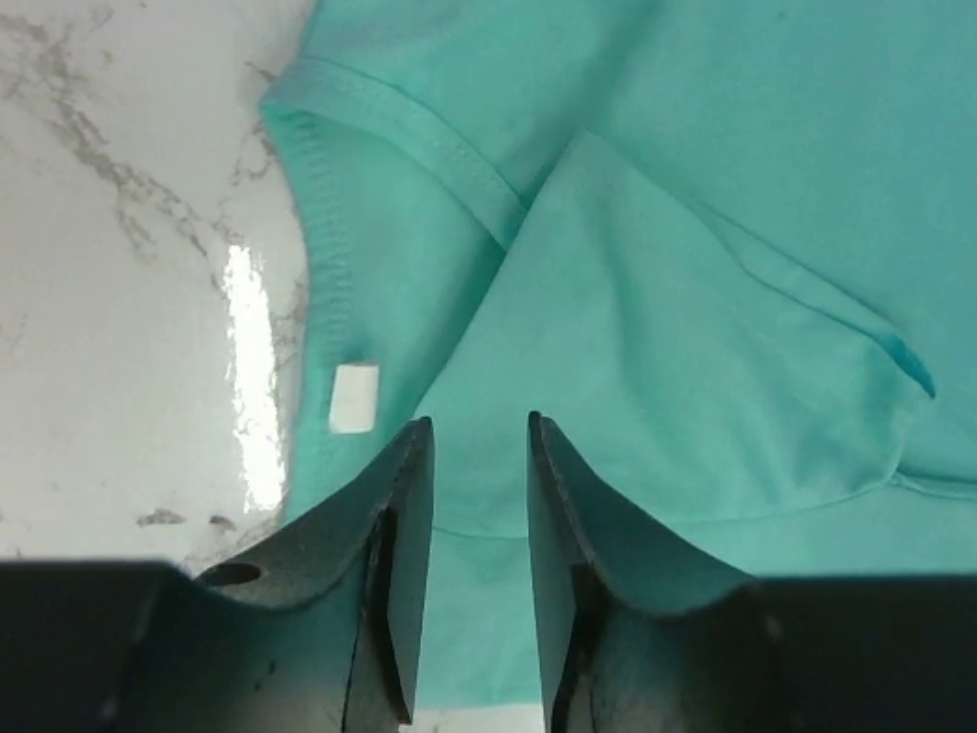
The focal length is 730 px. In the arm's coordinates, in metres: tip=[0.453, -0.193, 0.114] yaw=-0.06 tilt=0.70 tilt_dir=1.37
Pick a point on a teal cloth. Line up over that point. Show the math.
Teal cloth: at (687, 177)
Where the gripper would land: (445, 349)
Gap right in the picture ≈ 0.080 m
Gap up in the picture ≈ 0.057 m
Picture right, in the arm's axes = (cos(yaw), sin(yaw)) = (cos(-0.06), sin(-0.06)) = (0.998, -0.060)
Picture up, in the arm's axes = (-sin(yaw), cos(yaw)) = (0.060, 0.998)
Move = gap right × picture right + gap up × picture up = 0.080 × (0.998, -0.060) + 0.057 × (0.060, 0.998) = (0.083, 0.052) m
Target = tip + move = (0.453, -0.193) + (0.083, 0.052) = (0.536, -0.141) m
Length of the move = √(0.083² + 0.052²) = 0.098 m
Lined up already (within 0.02 m)? 0.098 ≥ 0.02, so no
